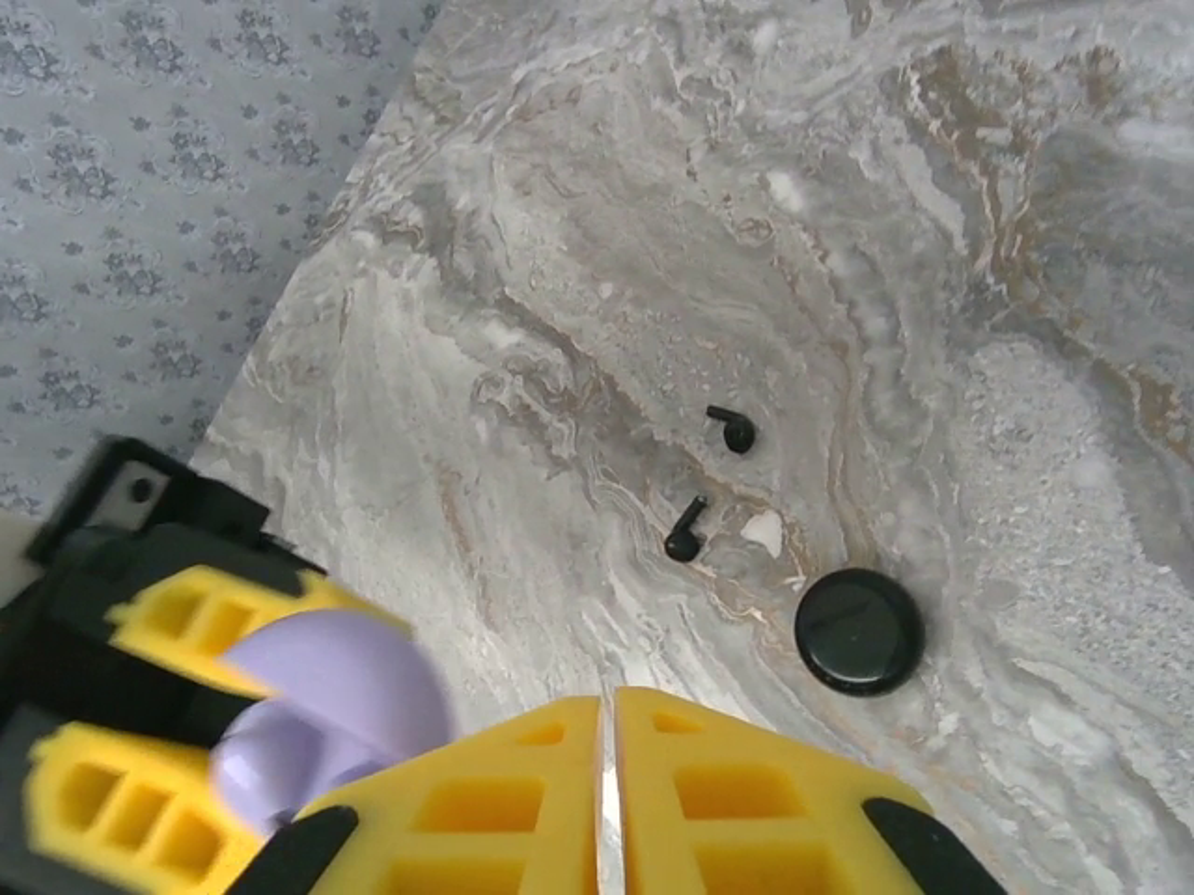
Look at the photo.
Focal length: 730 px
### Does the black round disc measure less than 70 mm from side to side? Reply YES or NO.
YES.

